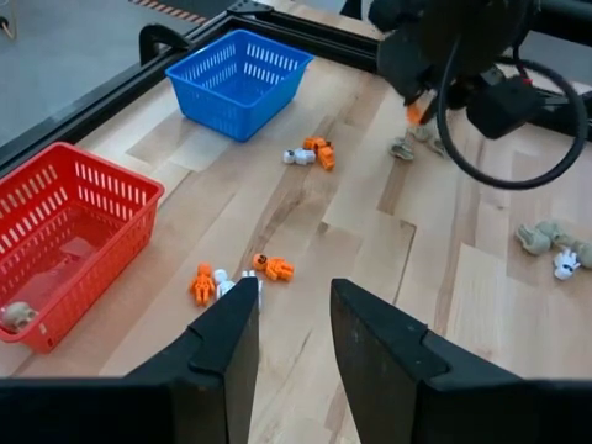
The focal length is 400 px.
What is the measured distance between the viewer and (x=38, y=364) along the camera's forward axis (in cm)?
25.8

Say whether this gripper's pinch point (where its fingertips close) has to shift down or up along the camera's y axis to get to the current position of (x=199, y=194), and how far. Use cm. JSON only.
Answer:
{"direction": "up", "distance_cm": 4.8}

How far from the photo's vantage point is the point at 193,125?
1.515ft

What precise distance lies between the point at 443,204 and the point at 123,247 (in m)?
0.32

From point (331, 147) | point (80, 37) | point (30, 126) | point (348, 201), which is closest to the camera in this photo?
point (348, 201)

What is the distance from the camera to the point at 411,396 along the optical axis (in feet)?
0.21

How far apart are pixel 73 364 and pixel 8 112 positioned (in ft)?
6.38

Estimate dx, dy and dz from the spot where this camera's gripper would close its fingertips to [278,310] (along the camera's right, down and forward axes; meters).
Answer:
(-0.015, 0.051, 0.210)

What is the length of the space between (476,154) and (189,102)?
13.75 inches

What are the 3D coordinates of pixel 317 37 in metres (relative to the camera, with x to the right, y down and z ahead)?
(0.032, -0.287, 0.628)

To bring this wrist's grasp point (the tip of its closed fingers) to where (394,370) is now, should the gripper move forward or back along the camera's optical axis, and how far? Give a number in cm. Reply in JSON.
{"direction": "back", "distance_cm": 4.0}

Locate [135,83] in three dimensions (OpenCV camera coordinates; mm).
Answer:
(-196, -169, 470)

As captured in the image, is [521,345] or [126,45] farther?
[126,45]

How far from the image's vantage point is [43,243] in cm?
32.1

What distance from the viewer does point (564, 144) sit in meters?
0.55

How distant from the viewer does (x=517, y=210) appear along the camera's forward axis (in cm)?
44.8

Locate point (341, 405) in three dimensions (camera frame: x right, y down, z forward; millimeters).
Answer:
(31, 127, 279)

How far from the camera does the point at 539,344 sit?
340mm

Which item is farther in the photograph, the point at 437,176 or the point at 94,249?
the point at 437,176

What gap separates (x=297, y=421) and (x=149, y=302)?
0.460 ft

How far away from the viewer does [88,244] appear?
328 millimetres

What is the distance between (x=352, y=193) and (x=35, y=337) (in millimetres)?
310

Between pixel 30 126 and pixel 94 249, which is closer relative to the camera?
pixel 94 249

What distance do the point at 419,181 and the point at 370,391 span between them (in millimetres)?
402

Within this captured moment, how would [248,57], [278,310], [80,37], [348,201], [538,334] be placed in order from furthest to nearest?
[80,37] → [248,57] → [348,201] → [538,334] → [278,310]

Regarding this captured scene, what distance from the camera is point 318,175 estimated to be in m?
0.43

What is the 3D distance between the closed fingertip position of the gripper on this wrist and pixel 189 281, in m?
0.23
